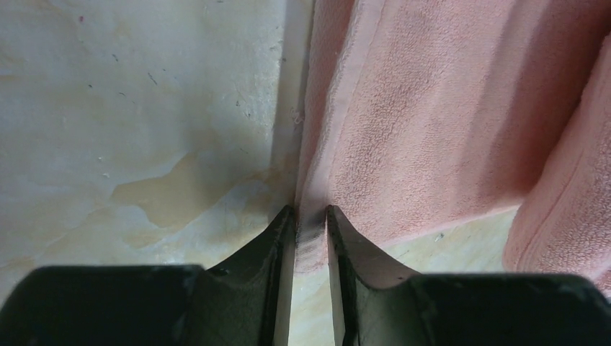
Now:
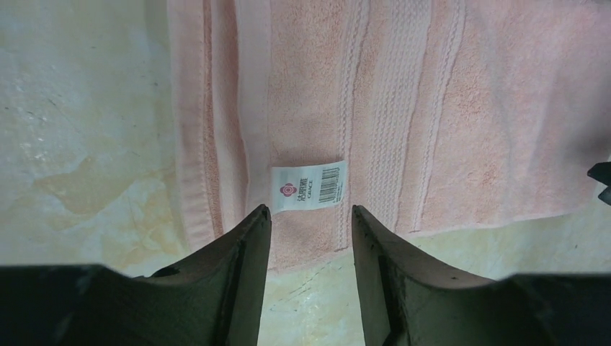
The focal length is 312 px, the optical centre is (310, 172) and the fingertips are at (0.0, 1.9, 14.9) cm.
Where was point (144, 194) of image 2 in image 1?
[243, 198]
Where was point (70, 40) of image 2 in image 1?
out of view
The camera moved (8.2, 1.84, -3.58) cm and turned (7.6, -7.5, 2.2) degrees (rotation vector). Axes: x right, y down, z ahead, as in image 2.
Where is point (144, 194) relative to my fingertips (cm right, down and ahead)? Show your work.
Match in image 1: (243, 198)
Lens distortion: small
With the camera's turn undone = (243, 198) rotated by (-7.6, 7.5, -2.2) degrees = (286, 241)
Shift in x = 286 - 144 = 142 px
Pixels from centre = 286 - 310 = -24 px
Depth = (focal length * move right - pixels from centre * move ahead) / shift = (312 * 8.2 - (-24) * (-3.58)) / 142 = (2558.4 - 85.92) / 142 = 2472.48 / 142 = 17.4 cm
Right of the camera = (x - centre x) * depth / focal length = (144 - 310) * 17.4 / 312 = -9.3 cm
Down from the camera = (y - centre y) * depth / focal length = (194 - 172) * 17.4 / 312 = 1.2 cm
Offset = (right, down, depth) - fingertips = (-9.3, 1.2, 17.4) - (0.0, 1.9, 14.9) = (-9.3, -0.7, 2.5) cm
Between the fingers? no
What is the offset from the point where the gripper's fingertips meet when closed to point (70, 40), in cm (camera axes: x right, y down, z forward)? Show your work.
Match in image 1: out of view, so can't triangulate
Estimated depth: about 13.7 cm
Right of the camera: about -10.7 cm
Down from the camera: about -5.9 cm
Offset = (right, down, depth) - fingertips = (-10.7, -5.9, 13.7) - (0.0, 1.9, 14.9) = (-10.7, -7.8, -1.2) cm
Between the fingers? no
